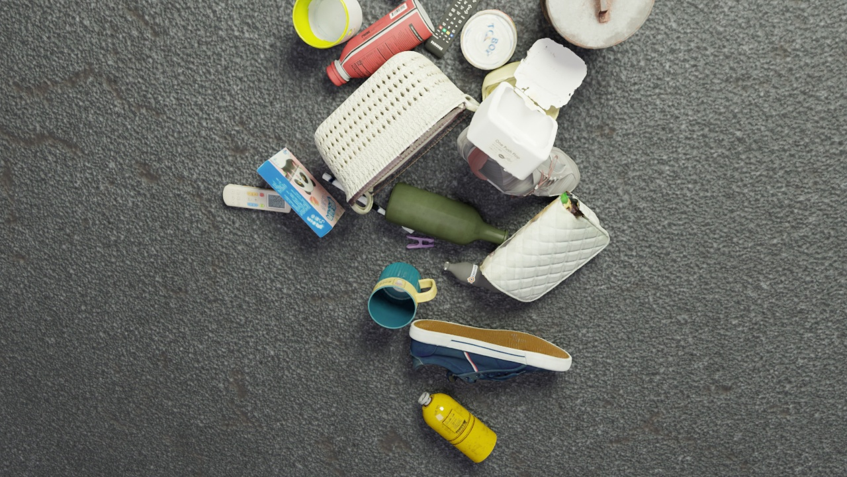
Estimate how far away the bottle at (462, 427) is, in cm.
118.3
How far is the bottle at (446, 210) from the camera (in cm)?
102.8
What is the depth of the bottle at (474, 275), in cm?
107.9
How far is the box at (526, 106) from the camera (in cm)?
83.5
